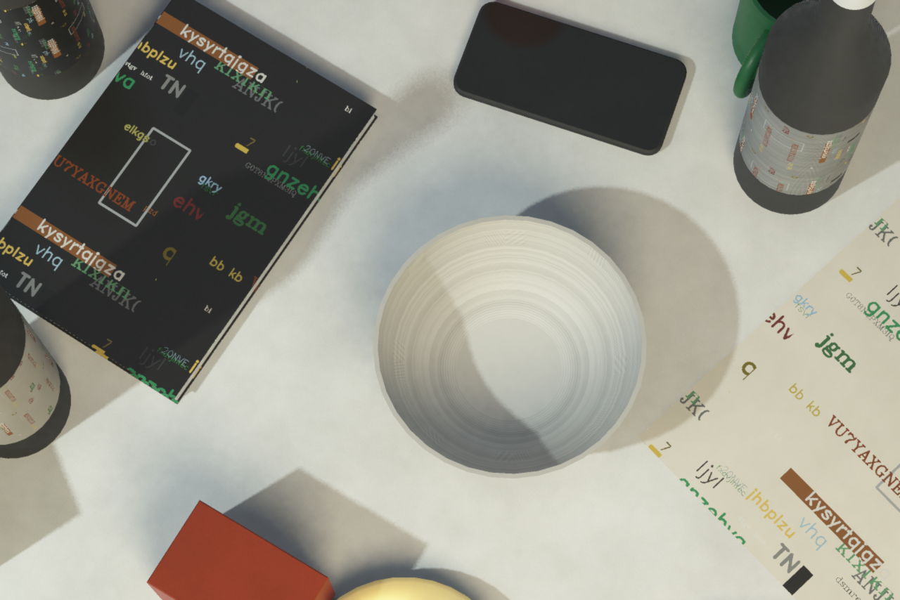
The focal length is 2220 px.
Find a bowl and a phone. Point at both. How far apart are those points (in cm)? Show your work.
Bowl: pixel (510, 346), depth ≈ 147.8 cm
Phone: pixel (570, 78), depth ≈ 152.8 cm
Offset across the image ≈ 18.9 cm
Depth offset = 152.8 − 147.8 = 5.0 cm
Straight-line distance = √(offset across the image² + depth offset²) = √(18.9² + 5.0²) = 19.6 cm
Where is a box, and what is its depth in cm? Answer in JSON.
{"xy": [232, 565], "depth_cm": 137.6}
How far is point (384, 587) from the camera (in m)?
1.419
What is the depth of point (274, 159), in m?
1.508
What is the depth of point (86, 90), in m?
1.541
